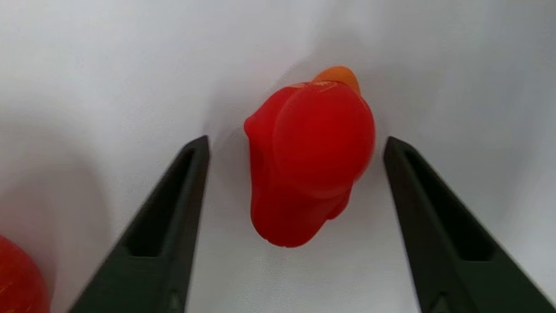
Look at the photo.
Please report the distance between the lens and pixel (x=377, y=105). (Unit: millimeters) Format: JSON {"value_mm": 144}
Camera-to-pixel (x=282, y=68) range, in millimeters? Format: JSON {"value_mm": 142}
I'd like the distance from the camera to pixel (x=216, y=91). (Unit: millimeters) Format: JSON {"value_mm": 142}
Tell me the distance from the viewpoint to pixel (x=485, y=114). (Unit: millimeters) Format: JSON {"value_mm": 145}
